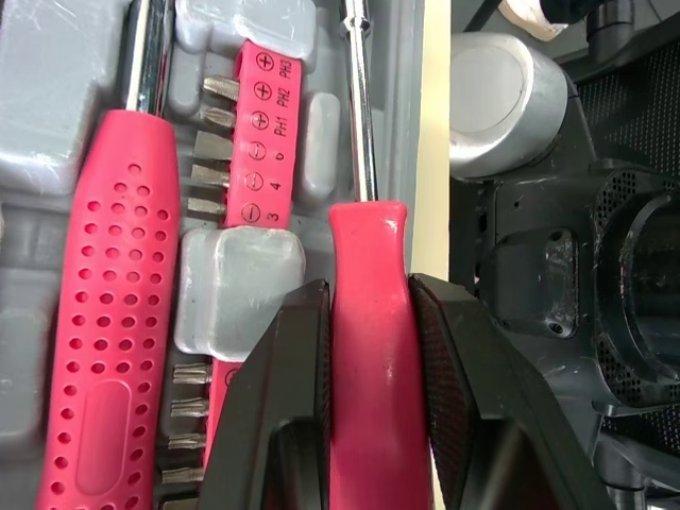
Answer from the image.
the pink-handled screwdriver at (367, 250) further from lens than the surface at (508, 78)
No.

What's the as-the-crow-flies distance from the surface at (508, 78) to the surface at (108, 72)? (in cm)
21.7 cm.

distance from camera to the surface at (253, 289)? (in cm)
10.4 cm.

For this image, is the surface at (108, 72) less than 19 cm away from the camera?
Yes.

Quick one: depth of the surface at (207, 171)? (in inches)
4.2 in.

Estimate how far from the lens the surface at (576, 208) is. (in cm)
20.9 cm.

